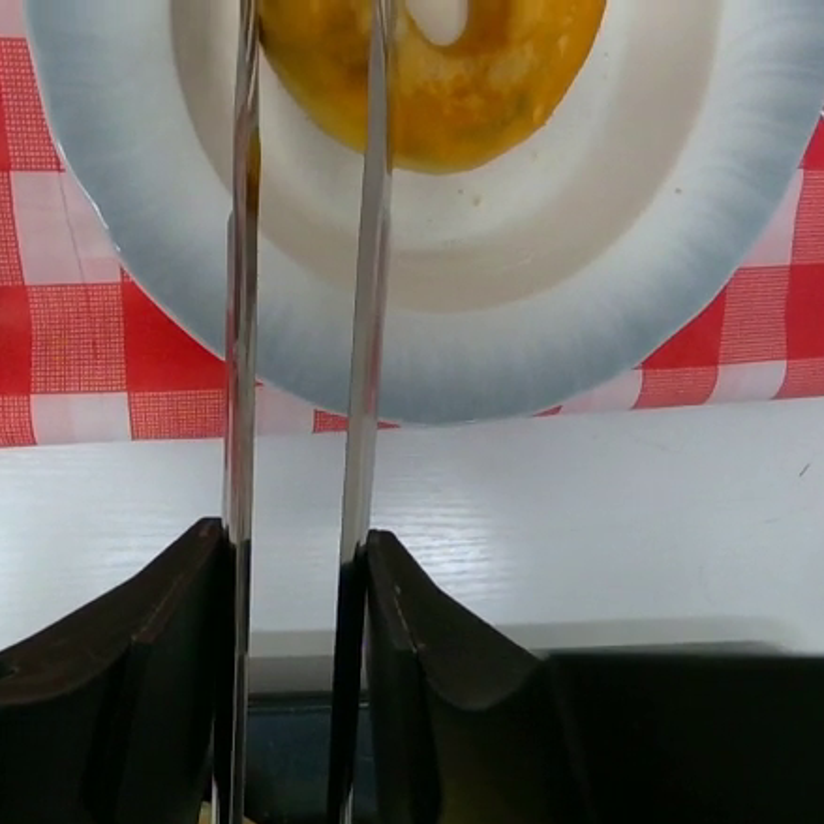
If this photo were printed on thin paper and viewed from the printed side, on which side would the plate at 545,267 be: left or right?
right
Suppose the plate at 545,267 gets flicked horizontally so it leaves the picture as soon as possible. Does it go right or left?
right
